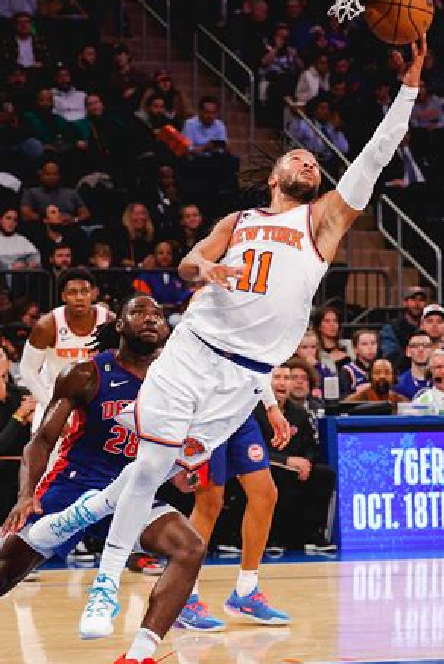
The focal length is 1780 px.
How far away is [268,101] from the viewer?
65.2ft

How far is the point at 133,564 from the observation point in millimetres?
11955

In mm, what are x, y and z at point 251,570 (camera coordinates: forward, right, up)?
(9694, 161, -1296)

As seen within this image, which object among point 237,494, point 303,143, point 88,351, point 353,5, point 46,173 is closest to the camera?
point 353,5

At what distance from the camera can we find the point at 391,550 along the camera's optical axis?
42.3 ft

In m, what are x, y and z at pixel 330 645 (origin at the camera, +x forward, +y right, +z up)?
(8.88, 0.54, -1.56)

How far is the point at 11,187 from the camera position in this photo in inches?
644

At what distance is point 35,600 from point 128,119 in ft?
26.9

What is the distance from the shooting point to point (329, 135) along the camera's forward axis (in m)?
19.1

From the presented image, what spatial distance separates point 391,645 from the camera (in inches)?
349

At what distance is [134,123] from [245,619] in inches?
346

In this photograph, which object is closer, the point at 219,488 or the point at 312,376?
the point at 219,488

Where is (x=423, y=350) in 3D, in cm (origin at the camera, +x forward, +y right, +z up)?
(1414, 160, -14)

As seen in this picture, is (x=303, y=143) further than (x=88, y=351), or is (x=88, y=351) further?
(x=303, y=143)

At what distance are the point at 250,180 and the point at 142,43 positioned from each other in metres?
12.1

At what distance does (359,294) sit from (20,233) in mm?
4147

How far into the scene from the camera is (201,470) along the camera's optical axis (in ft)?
31.9

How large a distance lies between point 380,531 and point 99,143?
591 centimetres

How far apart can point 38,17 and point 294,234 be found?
39.0 feet

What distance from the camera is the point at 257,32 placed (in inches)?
794

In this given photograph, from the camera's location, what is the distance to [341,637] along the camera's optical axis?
29.9ft

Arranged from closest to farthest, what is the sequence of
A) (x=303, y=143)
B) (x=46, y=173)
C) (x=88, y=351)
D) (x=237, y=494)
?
(x=88, y=351), (x=237, y=494), (x=46, y=173), (x=303, y=143)

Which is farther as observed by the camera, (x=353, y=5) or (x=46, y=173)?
(x=46, y=173)
